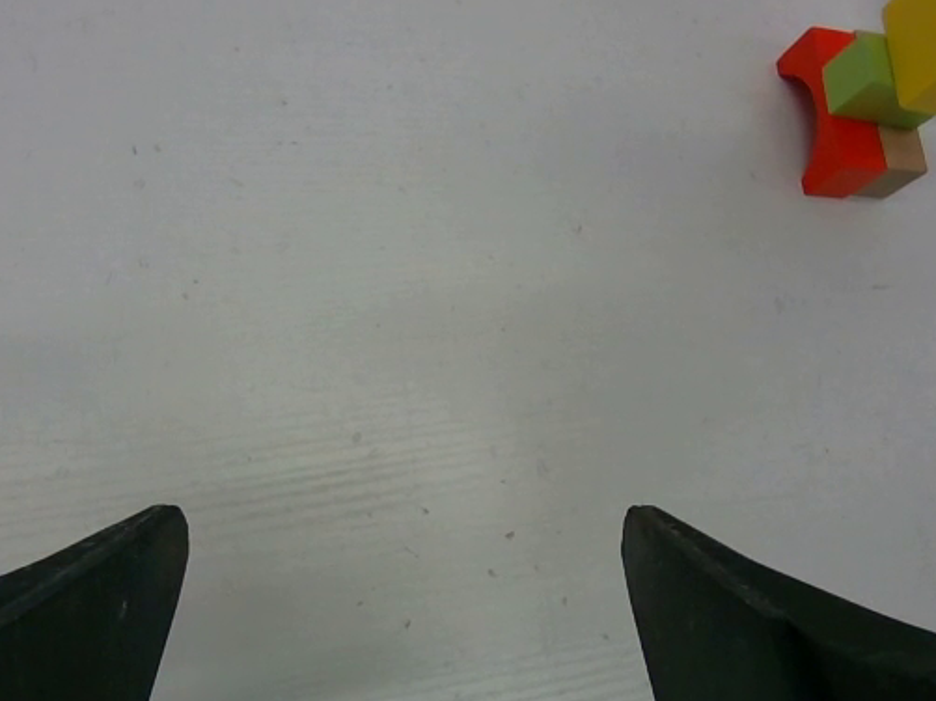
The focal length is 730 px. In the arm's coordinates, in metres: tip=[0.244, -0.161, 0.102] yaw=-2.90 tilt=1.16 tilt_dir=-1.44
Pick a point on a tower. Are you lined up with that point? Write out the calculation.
Tower: at (877, 109)
Where the gripper would land if it went straight down: (333, 601)
Error right in the picture ≈ 0.235 m
Error up in the picture ≈ 0.223 m
Picture right, in the arm's axes = (cos(yaw), sin(yaw)) = (cos(-2.90), sin(-2.90)) = (-0.971, -0.239)
Picture up, in the arm's axes = (-sin(yaw), cos(yaw)) = (0.239, -0.971)
Move = error right × picture right + error up × picture up = 0.235 × (-0.971, -0.239) + 0.223 × (0.239, -0.971) = (-0.175, -0.273) m
Target = tip + move = (0.244, -0.161) + (-0.175, -0.273) = (0.069, -0.434) m
Length of the move = √((-0.175)² + (-0.273)²) = 0.324 m
Lined up (within 0.02 m)? 0.324 ≥ 0.02, so no
